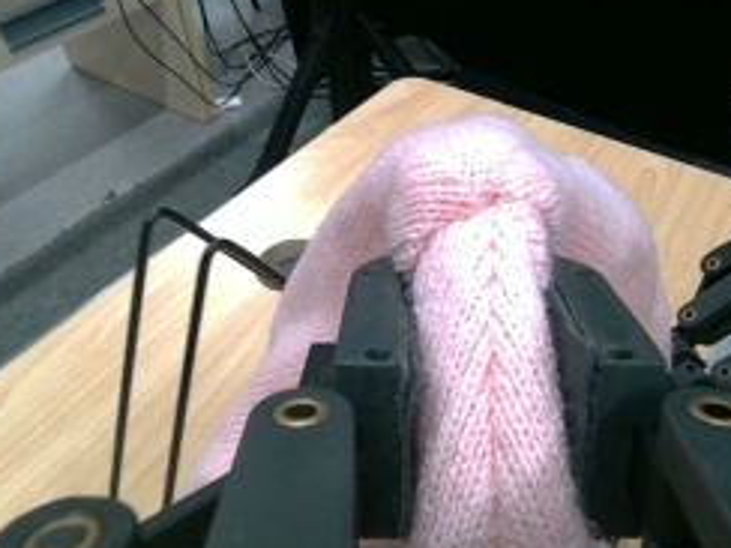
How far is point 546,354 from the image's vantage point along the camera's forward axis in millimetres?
85

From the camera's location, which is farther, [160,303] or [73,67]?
[73,67]

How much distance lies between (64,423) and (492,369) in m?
0.340

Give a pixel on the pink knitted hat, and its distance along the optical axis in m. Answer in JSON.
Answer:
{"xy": [489, 363], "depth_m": 0.084}

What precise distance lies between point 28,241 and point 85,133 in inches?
15.21

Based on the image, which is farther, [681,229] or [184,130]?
[184,130]

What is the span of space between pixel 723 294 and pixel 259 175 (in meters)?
1.272

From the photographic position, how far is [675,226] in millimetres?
436

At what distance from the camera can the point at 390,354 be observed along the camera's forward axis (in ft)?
0.257

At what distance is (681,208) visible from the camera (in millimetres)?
448

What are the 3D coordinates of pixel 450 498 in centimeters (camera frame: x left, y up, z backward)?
(-1.0, -2.7, -7.9)

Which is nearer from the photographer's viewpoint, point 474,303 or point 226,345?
point 474,303

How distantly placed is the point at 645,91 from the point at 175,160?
1.036m

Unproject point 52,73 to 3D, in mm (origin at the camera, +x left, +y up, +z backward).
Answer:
(871, 561, -1862)

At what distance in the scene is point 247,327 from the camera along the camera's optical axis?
1.312ft

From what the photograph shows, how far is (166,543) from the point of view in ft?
0.214

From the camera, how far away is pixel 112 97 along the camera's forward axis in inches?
69.08

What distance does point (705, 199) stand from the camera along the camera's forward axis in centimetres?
45.3
